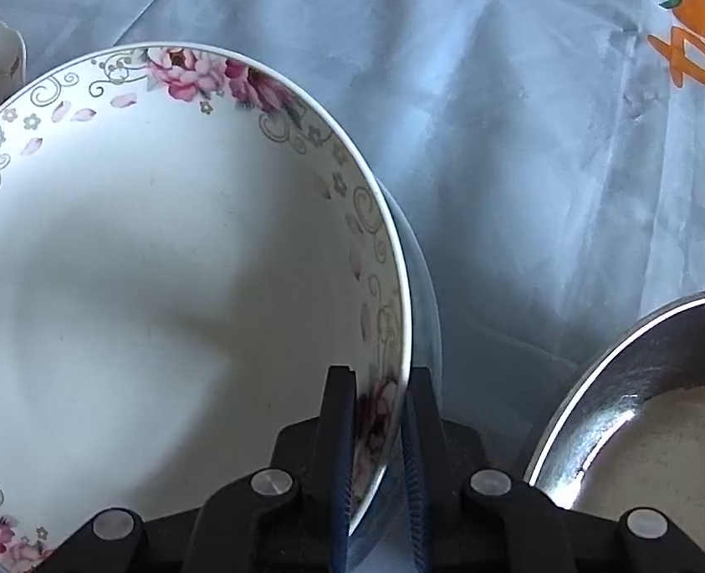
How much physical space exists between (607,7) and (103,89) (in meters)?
0.236

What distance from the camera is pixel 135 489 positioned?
0.140 meters

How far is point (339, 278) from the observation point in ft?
0.461

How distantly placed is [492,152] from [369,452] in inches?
4.92

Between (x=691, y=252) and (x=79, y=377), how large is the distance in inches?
8.99

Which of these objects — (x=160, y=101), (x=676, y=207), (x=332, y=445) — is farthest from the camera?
(x=676, y=207)

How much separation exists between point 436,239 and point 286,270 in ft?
0.189

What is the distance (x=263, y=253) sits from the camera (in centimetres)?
15.3

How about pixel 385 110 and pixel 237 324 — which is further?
pixel 385 110

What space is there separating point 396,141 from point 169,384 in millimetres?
121

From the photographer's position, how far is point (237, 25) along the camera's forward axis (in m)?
0.221

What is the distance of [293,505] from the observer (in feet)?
0.244

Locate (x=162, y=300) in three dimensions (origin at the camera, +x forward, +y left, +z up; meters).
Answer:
(0.157, 0.061, -0.005)

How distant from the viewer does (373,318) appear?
0.424 ft

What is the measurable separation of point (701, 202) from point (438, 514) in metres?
0.180

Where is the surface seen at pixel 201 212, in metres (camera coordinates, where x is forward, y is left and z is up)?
(0.157, 0.048, 0.023)

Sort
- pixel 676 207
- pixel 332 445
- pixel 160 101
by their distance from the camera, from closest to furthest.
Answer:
pixel 332 445 < pixel 160 101 < pixel 676 207

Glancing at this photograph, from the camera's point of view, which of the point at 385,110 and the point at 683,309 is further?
the point at 385,110

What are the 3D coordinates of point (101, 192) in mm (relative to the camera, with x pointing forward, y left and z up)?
(158, 86, 31)

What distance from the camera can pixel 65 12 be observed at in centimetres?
24.2

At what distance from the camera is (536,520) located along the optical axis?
0.067 metres

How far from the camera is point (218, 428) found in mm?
146

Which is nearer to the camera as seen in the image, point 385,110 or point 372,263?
point 372,263
